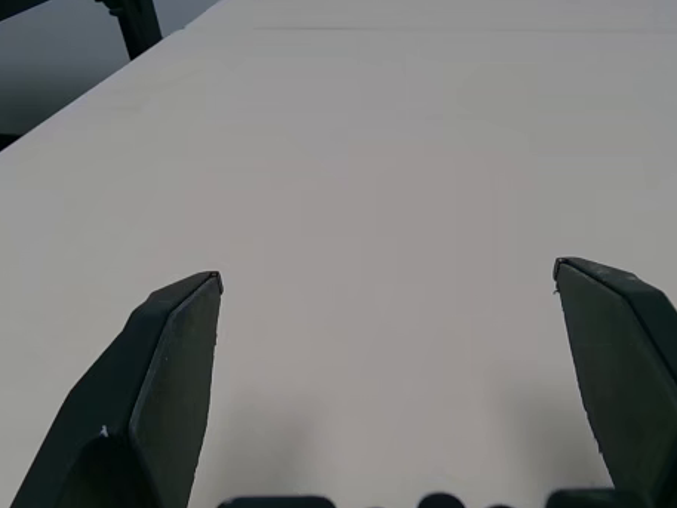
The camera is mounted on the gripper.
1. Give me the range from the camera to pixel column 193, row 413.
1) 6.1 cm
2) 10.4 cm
2) 10.4 cm
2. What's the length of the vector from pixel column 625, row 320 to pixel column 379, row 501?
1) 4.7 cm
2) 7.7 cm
2) 7.7 cm
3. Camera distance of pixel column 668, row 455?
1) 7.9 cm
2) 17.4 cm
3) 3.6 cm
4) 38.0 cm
1) 7.9 cm
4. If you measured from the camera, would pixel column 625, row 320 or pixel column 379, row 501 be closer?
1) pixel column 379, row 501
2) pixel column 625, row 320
2) pixel column 625, row 320
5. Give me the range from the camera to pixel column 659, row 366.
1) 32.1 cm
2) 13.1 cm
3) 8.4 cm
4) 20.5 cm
3) 8.4 cm
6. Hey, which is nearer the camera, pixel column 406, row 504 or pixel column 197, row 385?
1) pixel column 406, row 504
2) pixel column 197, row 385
2) pixel column 197, row 385
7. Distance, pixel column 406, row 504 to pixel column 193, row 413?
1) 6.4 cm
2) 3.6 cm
1) 6.4 cm
